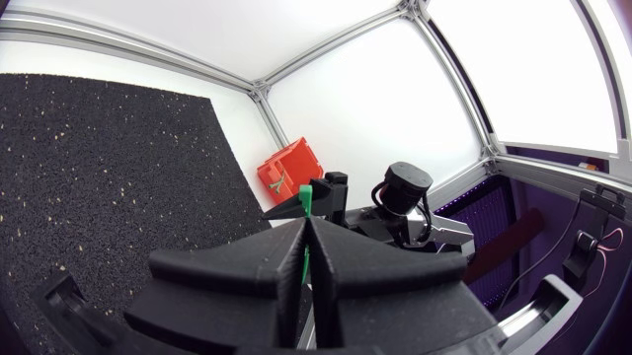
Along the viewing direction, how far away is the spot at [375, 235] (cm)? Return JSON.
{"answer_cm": 24.0}
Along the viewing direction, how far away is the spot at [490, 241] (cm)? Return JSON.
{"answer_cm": 179.1}
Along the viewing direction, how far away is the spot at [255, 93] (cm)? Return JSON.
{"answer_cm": 85.1}
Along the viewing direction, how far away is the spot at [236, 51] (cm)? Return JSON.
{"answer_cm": 60.4}
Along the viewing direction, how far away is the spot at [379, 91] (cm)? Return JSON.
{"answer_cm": 79.6}
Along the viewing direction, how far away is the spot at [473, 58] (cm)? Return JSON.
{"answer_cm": 55.6}
